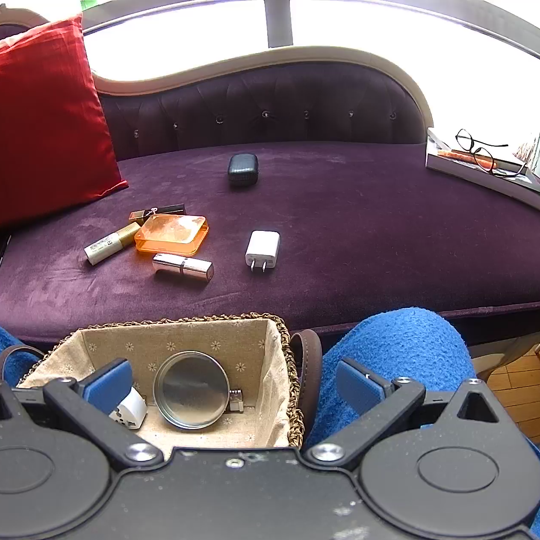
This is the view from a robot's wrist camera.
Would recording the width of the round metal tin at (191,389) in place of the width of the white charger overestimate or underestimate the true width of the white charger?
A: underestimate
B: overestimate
B

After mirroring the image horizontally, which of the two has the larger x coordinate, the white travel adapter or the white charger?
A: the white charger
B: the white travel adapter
B

